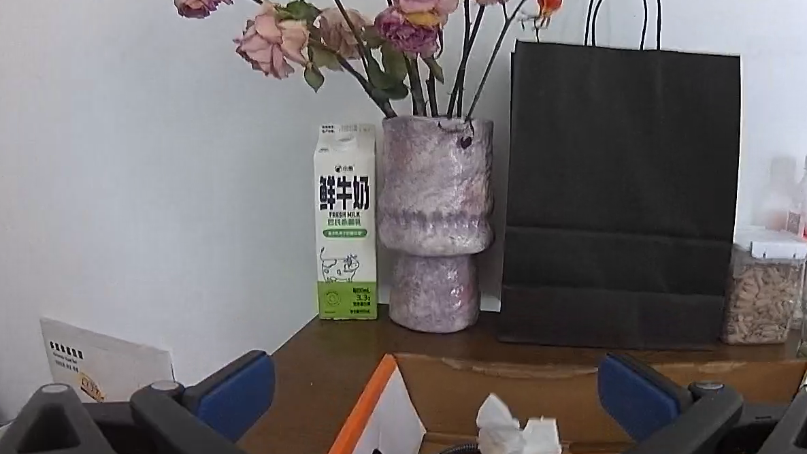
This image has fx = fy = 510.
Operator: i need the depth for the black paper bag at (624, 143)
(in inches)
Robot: Around 19.8 inches
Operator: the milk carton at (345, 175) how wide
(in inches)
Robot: Around 2.7 inches
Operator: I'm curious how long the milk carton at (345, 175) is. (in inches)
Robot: Around 9.2 inches
